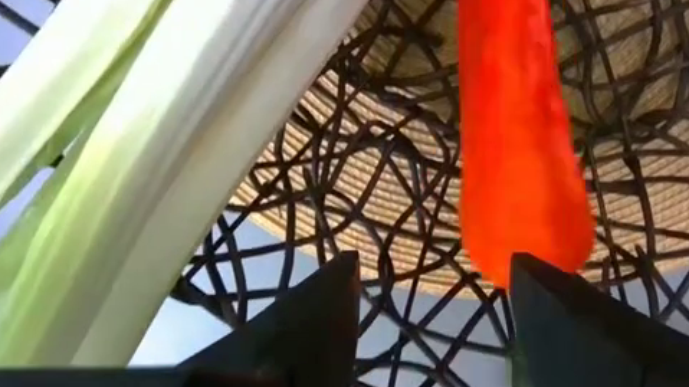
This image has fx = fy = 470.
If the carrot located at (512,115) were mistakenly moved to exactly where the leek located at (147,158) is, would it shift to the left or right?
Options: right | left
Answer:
left
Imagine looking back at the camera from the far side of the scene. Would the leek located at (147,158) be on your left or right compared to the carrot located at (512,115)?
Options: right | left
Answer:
right
